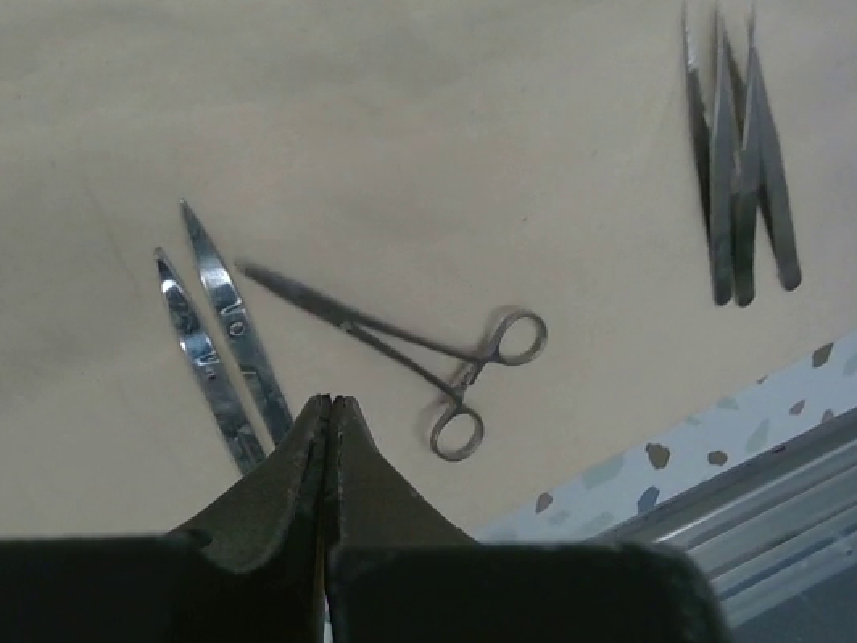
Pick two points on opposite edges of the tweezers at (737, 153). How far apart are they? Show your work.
True size ≈ 10.8 cm
Opposite edges: (718, 12), (753, 260)
Size in the image = √((753 - 718)² + (260 - 12)²) = 250 px
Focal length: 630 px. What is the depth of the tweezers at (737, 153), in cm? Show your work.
Distance from the camera = focal length · true size / size in the image = 630 · 10.8 / 250 = 27.2 cm
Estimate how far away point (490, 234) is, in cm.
24.1
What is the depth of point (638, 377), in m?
0.284
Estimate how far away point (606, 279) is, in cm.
26.2
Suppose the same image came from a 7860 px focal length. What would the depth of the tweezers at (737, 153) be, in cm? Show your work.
Distance from the camera = focal length · true size / size in the image = 7860 · 10.8 / 250 = 339.6 cm
